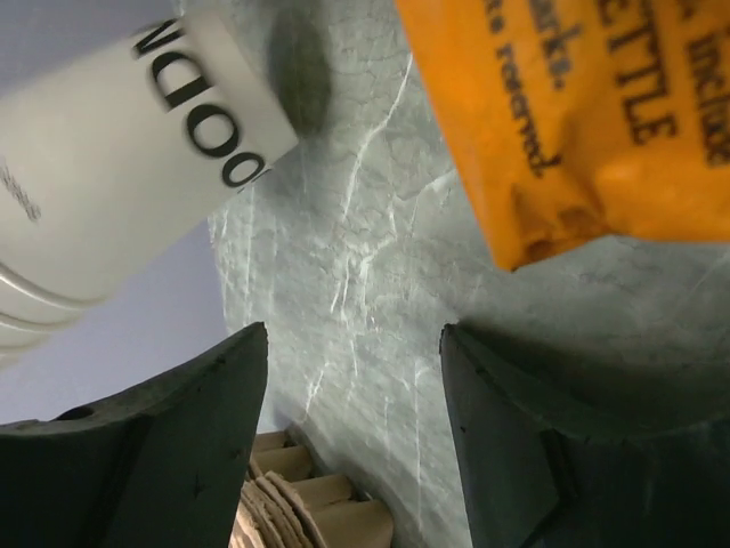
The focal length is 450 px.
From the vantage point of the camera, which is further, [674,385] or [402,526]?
[402,526]

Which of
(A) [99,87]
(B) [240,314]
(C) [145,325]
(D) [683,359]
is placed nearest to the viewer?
(D) [683,359]

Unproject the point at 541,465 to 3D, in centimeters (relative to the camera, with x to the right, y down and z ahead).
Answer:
(2.4, 2.7, 6.2)

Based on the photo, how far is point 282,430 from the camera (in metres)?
0.370

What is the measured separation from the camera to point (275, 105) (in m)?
0.161

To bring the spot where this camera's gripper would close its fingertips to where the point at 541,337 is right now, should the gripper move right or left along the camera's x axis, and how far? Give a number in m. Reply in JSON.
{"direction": "right", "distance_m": 0.050}

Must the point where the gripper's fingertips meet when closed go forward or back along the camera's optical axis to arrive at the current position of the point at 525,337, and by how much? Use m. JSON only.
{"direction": "back", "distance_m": 0.025}

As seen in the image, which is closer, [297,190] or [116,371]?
[297,190]

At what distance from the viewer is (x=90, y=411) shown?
7.4 centimetres

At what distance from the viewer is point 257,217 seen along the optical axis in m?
0.281

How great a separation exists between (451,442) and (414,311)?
5.3 centimetres

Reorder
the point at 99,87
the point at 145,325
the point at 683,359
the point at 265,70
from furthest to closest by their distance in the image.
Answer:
the point at 145,325 > the point at 265,70 > the point at 99,87 > the point at 683,359

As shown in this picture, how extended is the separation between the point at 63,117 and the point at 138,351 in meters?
0.354

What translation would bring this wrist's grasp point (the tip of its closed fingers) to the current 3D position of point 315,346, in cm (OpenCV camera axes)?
(-2.8, 2.5, 11.1)

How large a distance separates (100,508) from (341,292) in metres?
0.154

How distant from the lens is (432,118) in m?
0.130

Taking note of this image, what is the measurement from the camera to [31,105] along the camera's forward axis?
14.0cm

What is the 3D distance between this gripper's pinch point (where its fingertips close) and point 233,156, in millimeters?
77

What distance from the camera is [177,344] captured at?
45.9cm

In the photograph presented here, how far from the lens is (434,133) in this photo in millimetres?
132

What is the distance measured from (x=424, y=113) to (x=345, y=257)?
83mm

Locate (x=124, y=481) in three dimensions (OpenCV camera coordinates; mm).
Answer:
(-35, 29, 62)

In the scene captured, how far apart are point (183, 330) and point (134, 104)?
0.351 metres

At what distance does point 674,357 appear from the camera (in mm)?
92

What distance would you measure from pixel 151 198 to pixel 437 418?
133 millimetres

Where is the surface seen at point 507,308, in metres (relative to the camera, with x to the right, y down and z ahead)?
(0.038, 0.011, 0.127)

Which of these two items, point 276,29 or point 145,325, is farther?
point 145,325
